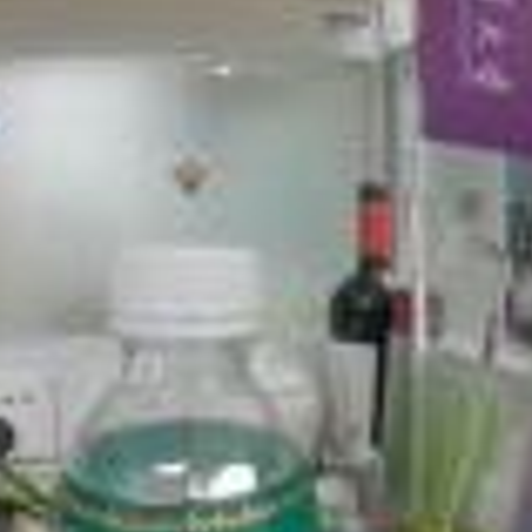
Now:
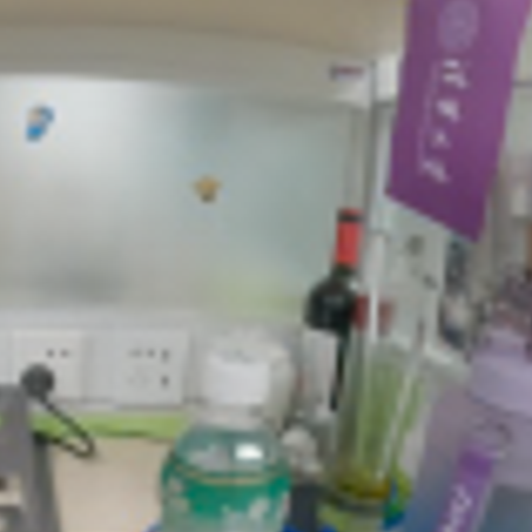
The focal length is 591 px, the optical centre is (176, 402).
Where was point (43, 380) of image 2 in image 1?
[0, 435]
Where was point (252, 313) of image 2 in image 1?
[260, 329]
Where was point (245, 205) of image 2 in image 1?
[241, 194]
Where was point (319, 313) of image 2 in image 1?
[348, 321]
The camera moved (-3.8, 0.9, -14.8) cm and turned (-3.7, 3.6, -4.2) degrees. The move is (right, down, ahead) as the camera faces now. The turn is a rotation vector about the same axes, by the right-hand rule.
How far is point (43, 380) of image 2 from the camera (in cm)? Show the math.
Match in image 1: (0, 435)
Lens distortion: too large to triangulate
Depth by eye ≈ 62.7 cm
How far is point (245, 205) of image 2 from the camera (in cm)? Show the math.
Match in image 1: (241, 194)
Lens distortion: too large to triangulate
Depth by eye ≈ 64.8 cm
